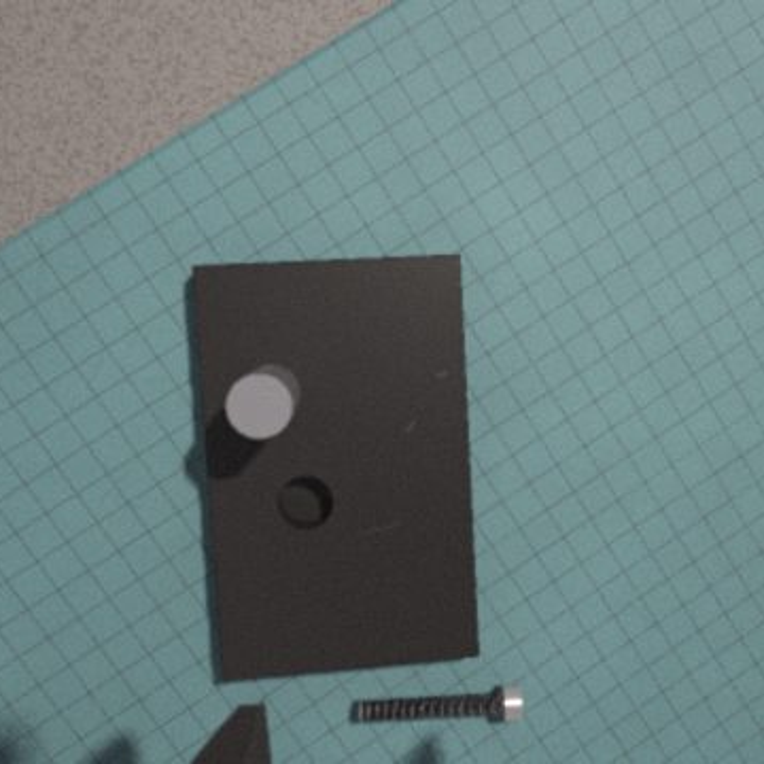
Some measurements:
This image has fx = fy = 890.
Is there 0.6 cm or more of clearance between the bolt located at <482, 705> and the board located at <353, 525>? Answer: Yes
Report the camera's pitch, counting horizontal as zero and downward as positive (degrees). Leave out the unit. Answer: 85
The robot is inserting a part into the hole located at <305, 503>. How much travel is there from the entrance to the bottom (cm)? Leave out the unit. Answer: 0.8
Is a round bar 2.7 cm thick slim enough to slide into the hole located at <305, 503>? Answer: No
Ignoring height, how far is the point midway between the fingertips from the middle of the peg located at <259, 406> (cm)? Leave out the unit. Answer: 5.8
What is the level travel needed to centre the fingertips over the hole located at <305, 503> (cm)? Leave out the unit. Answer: 3.8
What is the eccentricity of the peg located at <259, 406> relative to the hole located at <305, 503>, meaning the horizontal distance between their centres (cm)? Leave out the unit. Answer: 2.8
